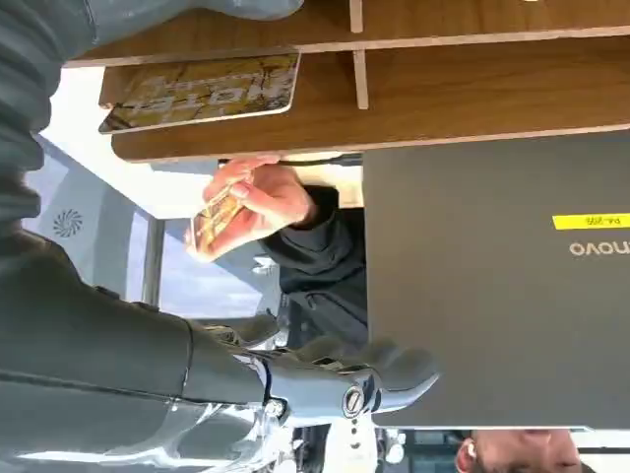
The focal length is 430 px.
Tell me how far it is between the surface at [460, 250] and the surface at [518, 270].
1.7 in
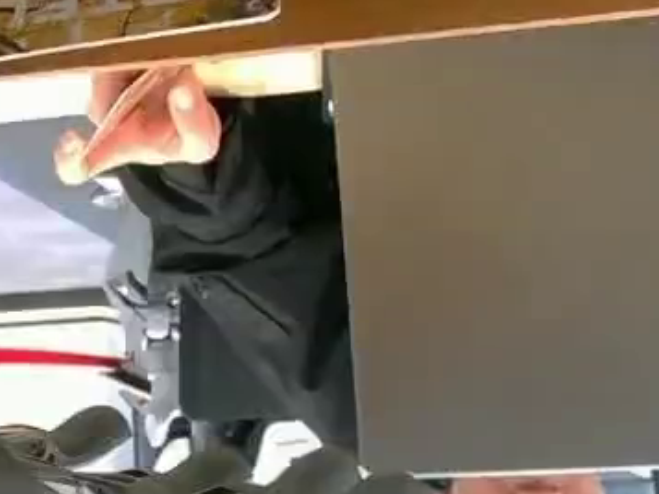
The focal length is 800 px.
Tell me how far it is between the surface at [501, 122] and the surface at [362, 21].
7.9 in
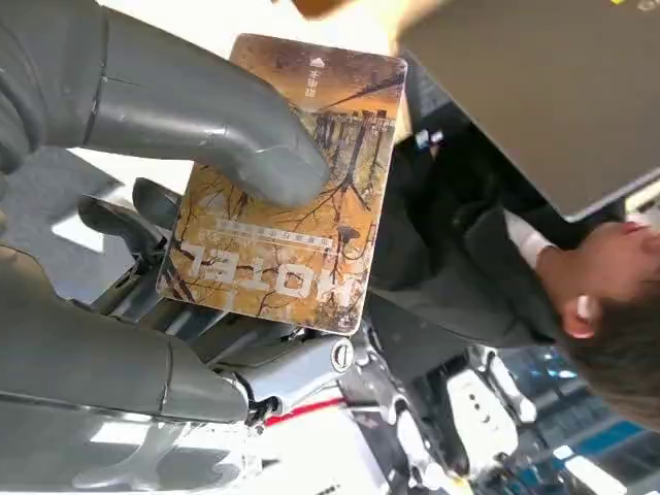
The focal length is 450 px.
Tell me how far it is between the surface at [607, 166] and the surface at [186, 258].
11.8 in
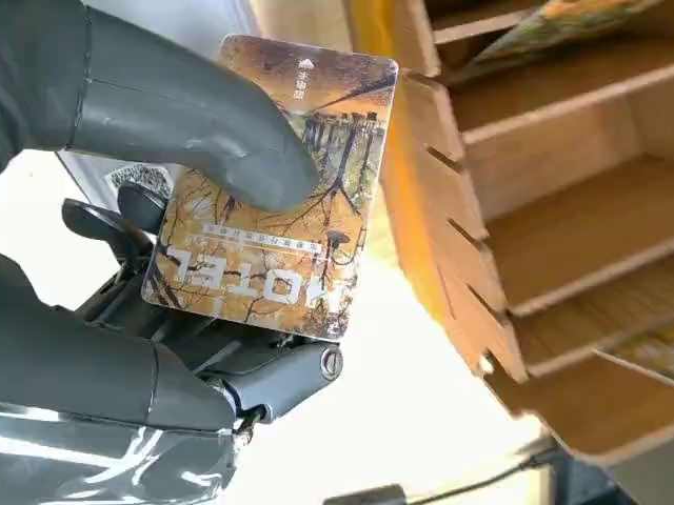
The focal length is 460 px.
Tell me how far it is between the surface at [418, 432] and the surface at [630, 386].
8.8 in
